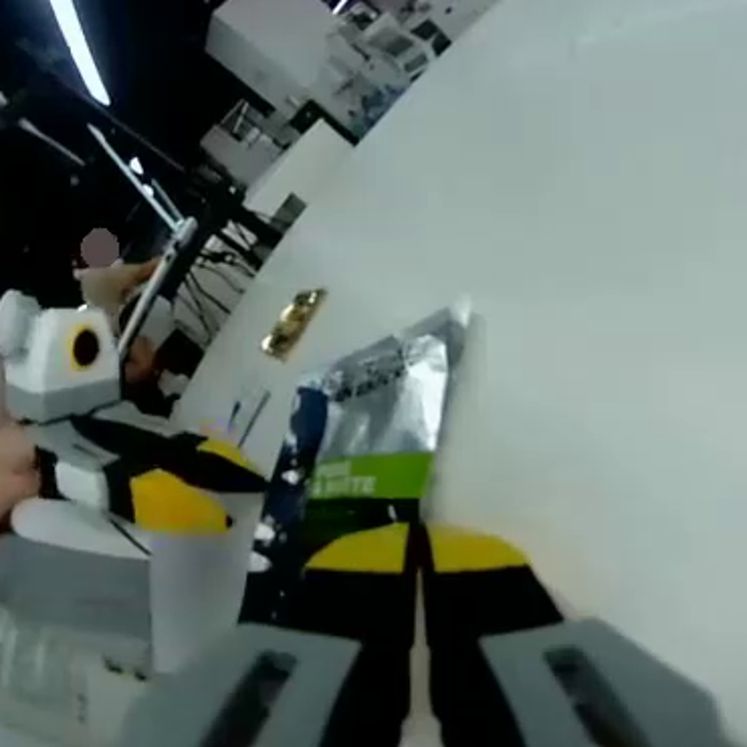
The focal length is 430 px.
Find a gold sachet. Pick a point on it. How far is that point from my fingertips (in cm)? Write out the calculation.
Where the fingertips would meet: at (456, 508), depth ≈ 12.8 cm
Gold sachet: at (291, 322), depth ≈ 33.2 cm
Ahead = object depth - fingertip depth = 33.2 - 12.8 = 20.4 cm
Right of the fingertips ≈ -11.6 cm
Down from the fingertips ≈ -6.6 cm
Distance = √(ahead² + right² + down²) = √(20.4² + (-11.6)² + (-6.6)²) = 24.4 cm
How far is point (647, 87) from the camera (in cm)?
16.5
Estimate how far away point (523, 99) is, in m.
0.263
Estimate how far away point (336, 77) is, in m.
3.599
